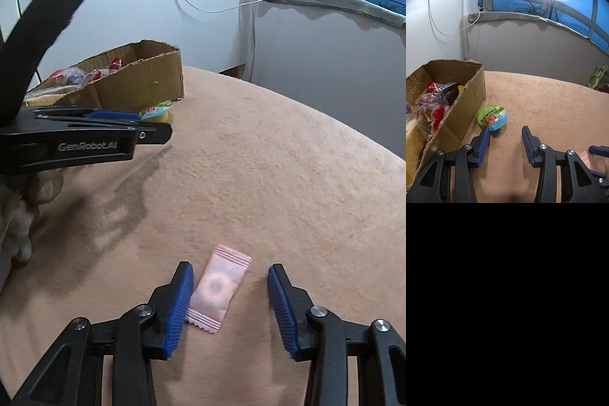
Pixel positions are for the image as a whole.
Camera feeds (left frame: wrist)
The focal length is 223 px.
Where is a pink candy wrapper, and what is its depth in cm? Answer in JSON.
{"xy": [217, 289], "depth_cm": 11.5}
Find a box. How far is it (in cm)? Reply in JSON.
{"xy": [140, 75], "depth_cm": 18.3}
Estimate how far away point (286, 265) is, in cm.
12.8
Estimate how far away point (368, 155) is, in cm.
18.5
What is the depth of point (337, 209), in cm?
15.0
